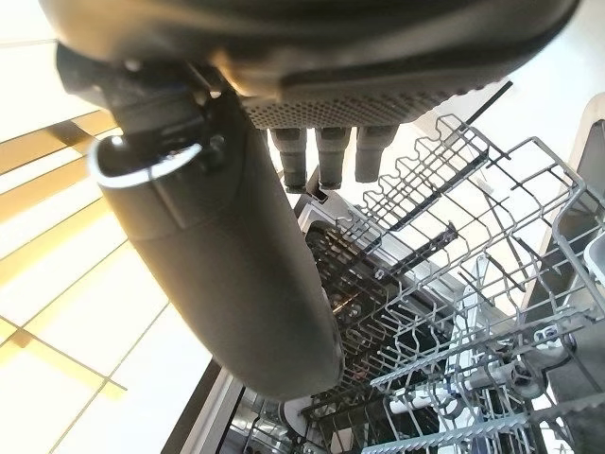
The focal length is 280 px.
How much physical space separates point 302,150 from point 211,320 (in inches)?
3.88

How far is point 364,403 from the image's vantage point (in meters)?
0.39

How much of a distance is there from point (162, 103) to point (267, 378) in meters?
0.08

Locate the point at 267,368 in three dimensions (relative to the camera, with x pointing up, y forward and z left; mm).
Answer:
(-40, 85, 10)

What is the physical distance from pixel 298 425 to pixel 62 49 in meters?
0.48

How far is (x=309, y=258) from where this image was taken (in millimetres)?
89

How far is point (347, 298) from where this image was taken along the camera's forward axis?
0.52 m

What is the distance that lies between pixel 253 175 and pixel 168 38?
26 millimetres

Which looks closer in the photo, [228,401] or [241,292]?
[241,292]

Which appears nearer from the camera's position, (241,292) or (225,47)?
(225,47)

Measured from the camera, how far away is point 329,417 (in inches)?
16.27

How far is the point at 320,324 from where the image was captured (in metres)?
0.09

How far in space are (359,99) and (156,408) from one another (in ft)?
0.79

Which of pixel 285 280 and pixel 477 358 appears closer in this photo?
pixel 285 280

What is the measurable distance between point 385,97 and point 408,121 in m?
0.02

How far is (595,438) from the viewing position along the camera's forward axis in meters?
0.21

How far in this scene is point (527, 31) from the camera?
0.142ft

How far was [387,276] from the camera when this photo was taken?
504mm

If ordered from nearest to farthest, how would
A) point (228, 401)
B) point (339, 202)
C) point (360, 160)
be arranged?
point (360, 160) < point (228, 401) < point (339, 202)

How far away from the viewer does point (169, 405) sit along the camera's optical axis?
0.21 metres

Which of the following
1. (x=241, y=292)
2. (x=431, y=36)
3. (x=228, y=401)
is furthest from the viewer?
(x=228, y=401)

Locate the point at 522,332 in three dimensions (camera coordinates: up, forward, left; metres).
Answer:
(-0.084, 0.244, -0.187)

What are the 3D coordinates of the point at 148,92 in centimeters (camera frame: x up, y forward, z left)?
(2.4, 4.9, 2.6)
